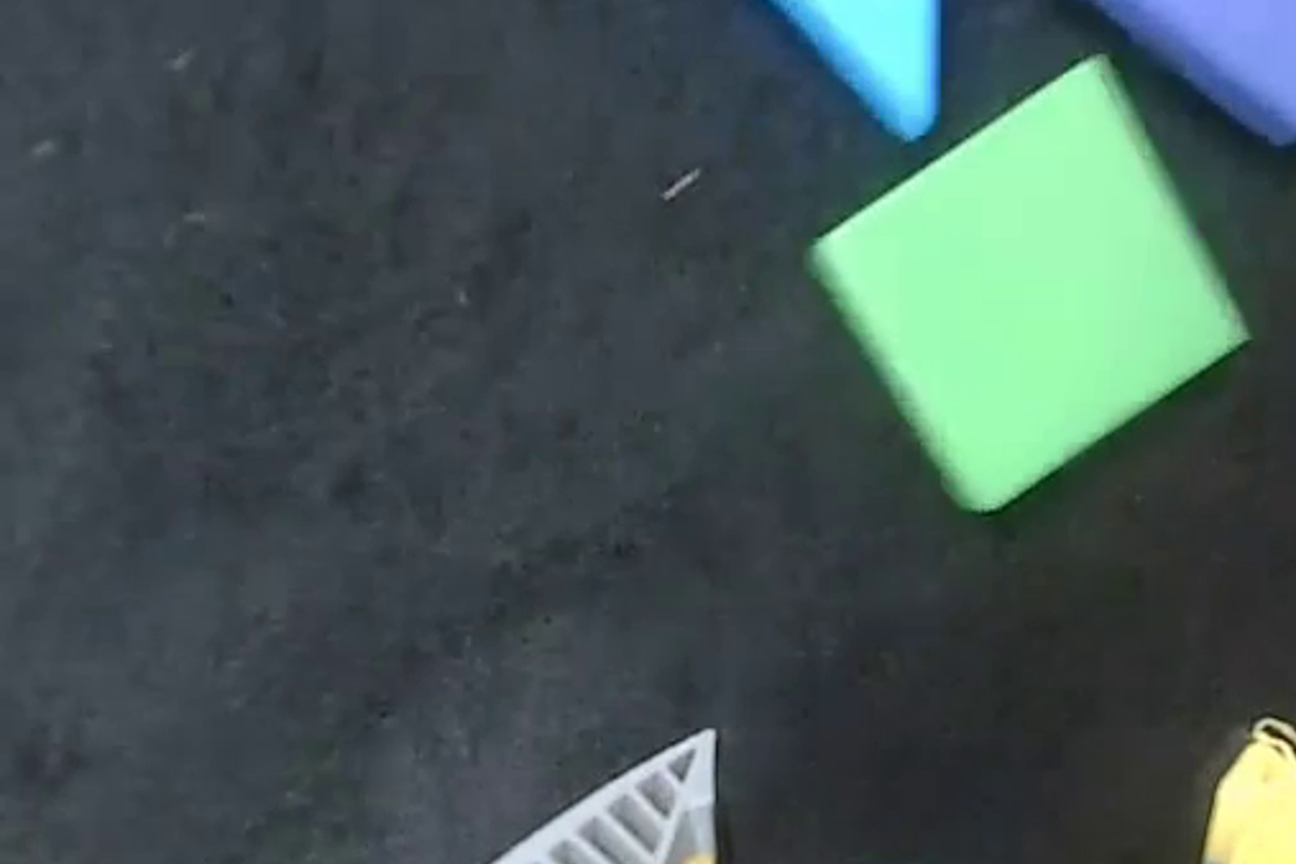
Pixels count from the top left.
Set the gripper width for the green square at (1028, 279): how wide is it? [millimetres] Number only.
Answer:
36
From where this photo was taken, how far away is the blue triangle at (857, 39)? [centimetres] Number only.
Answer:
11.9
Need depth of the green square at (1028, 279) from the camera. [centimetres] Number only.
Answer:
12.5
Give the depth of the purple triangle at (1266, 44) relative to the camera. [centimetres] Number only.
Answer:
12.3
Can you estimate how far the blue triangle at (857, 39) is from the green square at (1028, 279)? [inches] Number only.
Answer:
1.2
